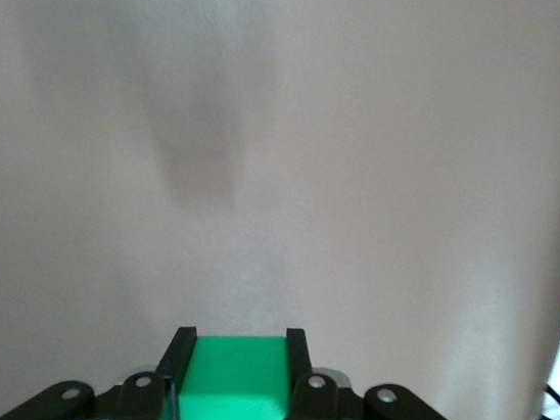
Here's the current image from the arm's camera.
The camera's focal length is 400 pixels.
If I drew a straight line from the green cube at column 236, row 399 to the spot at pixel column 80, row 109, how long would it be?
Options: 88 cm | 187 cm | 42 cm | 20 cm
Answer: 20 cm
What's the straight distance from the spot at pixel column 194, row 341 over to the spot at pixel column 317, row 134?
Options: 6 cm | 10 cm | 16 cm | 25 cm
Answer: 16 cm
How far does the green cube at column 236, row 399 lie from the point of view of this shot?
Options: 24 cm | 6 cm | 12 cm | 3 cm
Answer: 12 cm
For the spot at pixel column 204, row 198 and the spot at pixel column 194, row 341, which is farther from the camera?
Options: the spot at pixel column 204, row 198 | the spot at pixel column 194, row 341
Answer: the spot at pixel column 204, row 198
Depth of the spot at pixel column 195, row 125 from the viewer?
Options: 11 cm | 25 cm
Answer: 25 cm
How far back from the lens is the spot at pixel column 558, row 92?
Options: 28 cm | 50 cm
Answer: 28 cm
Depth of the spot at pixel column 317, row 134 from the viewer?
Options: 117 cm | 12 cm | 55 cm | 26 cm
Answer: 26 cm
